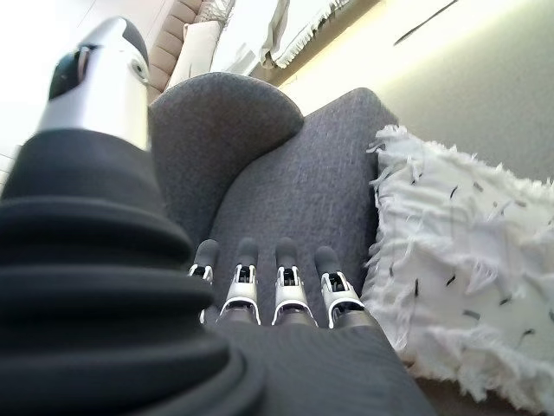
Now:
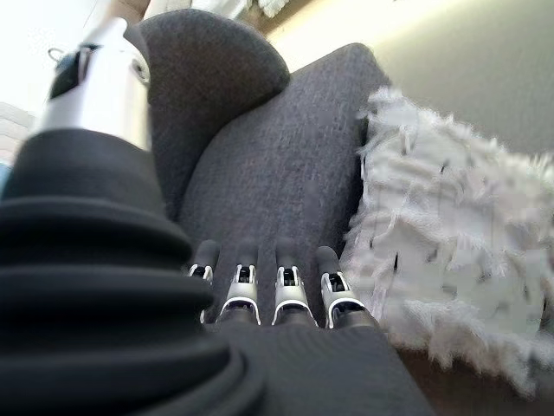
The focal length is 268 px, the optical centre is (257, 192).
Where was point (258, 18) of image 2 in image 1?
[271, 70]
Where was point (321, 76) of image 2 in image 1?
[331, 119]
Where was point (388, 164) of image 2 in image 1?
[399, 193]
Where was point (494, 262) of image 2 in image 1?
[513, 284]
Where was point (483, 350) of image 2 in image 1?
[516, 381]
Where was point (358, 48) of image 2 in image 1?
[364, 92]
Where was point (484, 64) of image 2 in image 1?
[489, 97]
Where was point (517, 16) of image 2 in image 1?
[515, 52]
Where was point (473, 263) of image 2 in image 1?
[492, 285]
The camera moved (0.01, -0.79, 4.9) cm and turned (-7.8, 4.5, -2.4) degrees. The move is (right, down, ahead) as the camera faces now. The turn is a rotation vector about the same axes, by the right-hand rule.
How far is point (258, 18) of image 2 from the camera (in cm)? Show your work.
Match in image 1: (271, 70)
Lens distortion: small
Without the rotation = (271, 70) rotated by (7.8, -4.5, 2.4) degrees = (256, 23)
Disparity in y = 23 − 18 = 5 px, too small to triangulate
Depth ≈ 139.5 cm
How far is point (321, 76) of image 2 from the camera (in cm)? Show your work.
Match in image 1: (331, 119)
Lens distortion: small
Without the rotation = (331, 119) rotated by (7.8, -4.5, 2.4) degrees = (315, 83)
Disparity in y = 83 − 76 = 7 px, too small to triangulate
Depth ≈ 55.0 cm
